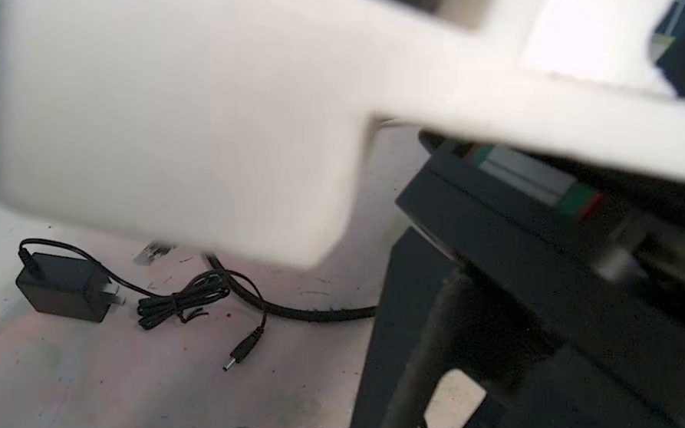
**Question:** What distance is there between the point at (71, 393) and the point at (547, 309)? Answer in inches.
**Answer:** 12.7 inches.

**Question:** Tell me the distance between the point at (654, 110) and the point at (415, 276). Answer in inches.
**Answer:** 2.2 inches.

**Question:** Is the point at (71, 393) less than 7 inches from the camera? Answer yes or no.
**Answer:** No.

